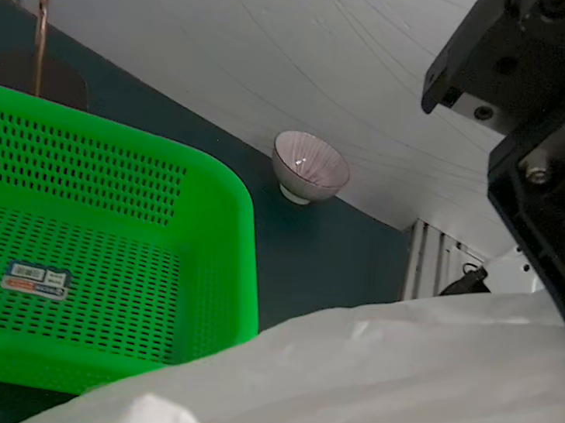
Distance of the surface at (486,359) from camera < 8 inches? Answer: Yes.
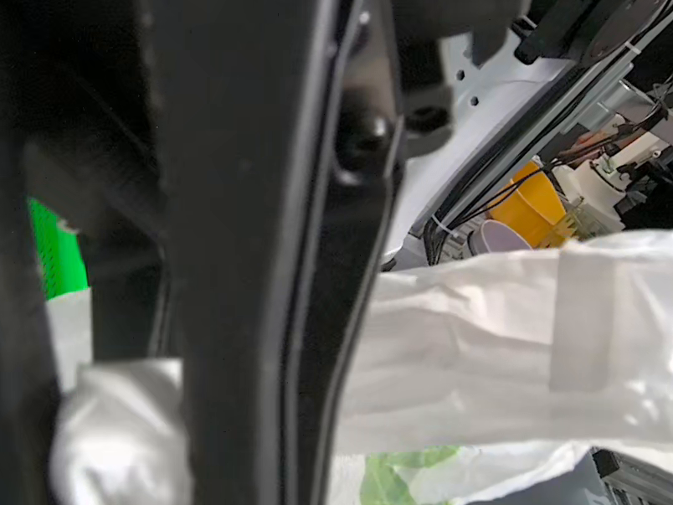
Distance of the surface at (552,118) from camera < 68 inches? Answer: Yes.
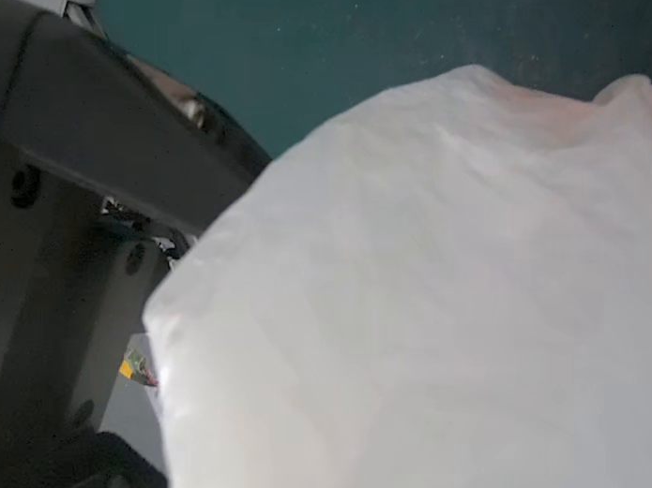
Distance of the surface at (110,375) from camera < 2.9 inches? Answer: No.
